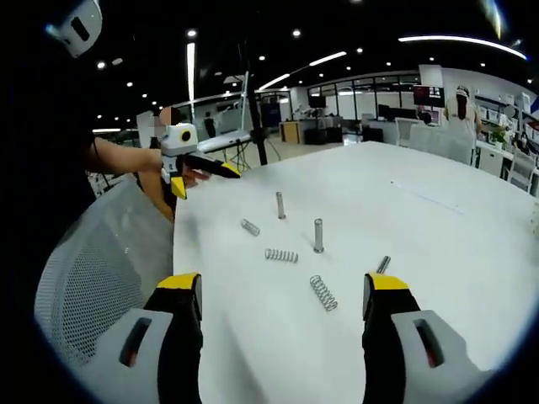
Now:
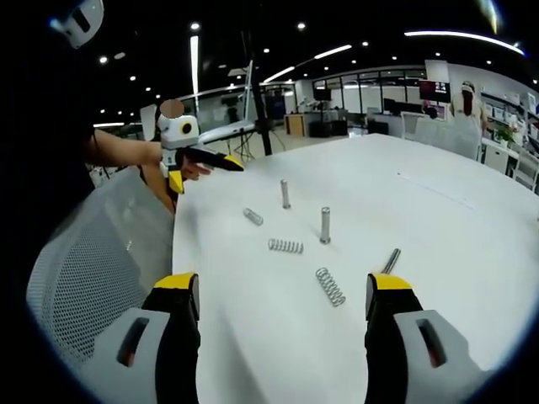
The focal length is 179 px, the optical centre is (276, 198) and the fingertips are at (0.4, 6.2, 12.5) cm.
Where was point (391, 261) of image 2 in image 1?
[381, 267]
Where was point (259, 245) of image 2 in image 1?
[256, 254]
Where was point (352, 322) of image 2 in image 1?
[346, 327]
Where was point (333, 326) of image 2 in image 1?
[327, 331]
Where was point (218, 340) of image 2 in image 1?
[222, 346]
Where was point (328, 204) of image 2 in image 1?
[320, 215]
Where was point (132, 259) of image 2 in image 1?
[132, 267]
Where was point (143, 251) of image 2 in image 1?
[142, 259]
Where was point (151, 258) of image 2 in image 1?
[150, 267]
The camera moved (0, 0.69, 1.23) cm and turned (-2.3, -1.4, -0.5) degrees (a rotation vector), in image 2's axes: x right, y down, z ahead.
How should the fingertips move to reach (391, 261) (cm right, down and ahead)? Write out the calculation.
In image 1: (381, 267)
Lens distortion: too large to triangulate
Depth ~ 19.1 cm
Right of the camera ~ 15.2 cm
Down from the camera ~ 8.2 cm
Offset = (right, down, depth) - fingertips = (15.2, 8.2, 19.1) - (0.4, 6.2, 12.5) = (14.8, 2.0, 6.6) cm
Between the fingers? no
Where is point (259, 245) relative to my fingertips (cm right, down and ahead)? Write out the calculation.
In image 1: (256, 254)
Lens distortion: small
Corrected for the turn = (256, 254) rotated by (2.3, 1.4, 0.5) degrees = (260, 246)
Parallax in x = 260 - 259 = 1 px, too small to triangulate
Depth ~ 27.6 cm
Right of the camera ~ -2.7 cm
Down from the camera ~ 7.4 cm
Offset = (right, down, depth) - fingertips = (-2.7, 7.4, 27.6) - (0.4, 6.2, 12.5) = (-3.1, 1.2, 15.1) cm
Between the fingers? no
